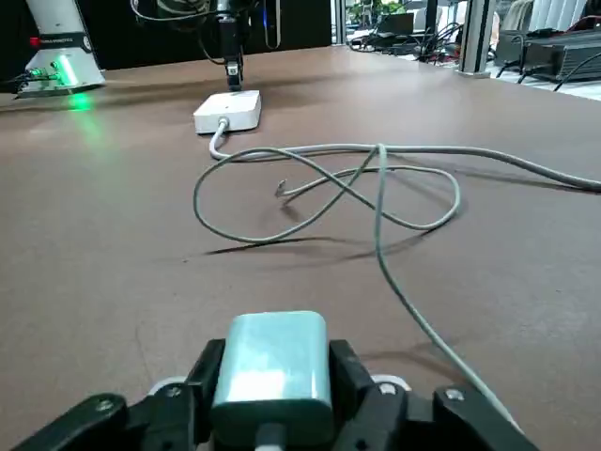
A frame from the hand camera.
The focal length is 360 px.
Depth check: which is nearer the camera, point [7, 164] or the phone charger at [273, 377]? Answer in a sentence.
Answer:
The phone charger at [273, 377] sits closer.
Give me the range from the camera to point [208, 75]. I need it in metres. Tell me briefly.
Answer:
Somewhere near 1.127 m.
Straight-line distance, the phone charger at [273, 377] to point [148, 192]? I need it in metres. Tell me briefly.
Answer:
Roughly 0.278 m in a straight line.
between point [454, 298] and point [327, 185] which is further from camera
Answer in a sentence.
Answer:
Point [327, 185] is farther.
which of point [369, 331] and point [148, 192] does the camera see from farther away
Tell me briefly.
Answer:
Farther: point [148, 192]
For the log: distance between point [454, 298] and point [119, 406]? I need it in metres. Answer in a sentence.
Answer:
They're about 0.159 m apart.
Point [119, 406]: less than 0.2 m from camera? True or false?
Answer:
true
